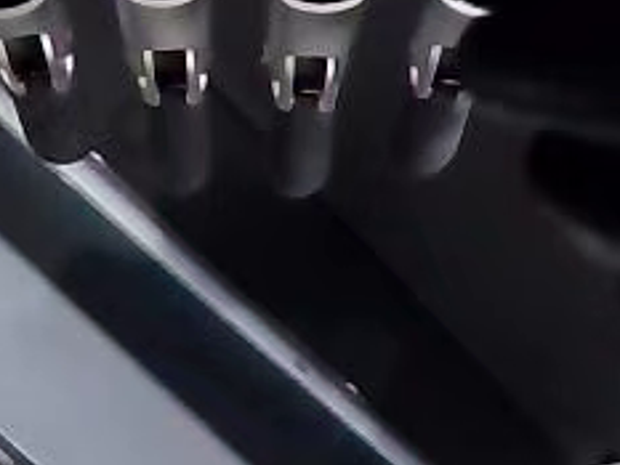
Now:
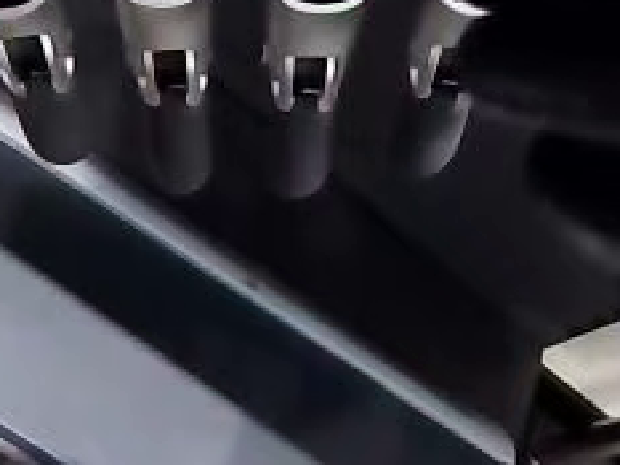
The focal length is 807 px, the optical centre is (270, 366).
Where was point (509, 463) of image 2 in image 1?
out of view
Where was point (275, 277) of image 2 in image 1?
[323, 361]
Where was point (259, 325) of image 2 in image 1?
[301, 406]
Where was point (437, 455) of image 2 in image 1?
out of view
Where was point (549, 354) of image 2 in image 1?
out of view
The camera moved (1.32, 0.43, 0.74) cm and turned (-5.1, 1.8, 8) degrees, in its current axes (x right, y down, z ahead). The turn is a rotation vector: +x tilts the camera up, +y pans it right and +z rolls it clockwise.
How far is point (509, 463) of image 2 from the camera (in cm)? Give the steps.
Match in image 1: out of view, so can't triangulate
Estimated depth ≈ 66.9 cm
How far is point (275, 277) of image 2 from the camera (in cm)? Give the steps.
Match in image 1: (323, 361)
Lens distortion: small
With the camera's turn undone = (323, 361) rotated by (5.1, -1.8, -8) degrees = (292, 284)
Shift in x = 292 - 275 = 17 px
Pixels from centre = 292 - 270 = 22 px
Depth = (focal length · move right - pixels from centre · move ahead) / shift = (807 · 1.32 - 22 · 0.74) / 17 = (1065.24 - 16.28) / 17 = 1048.96 / 17 = 61.7 cm
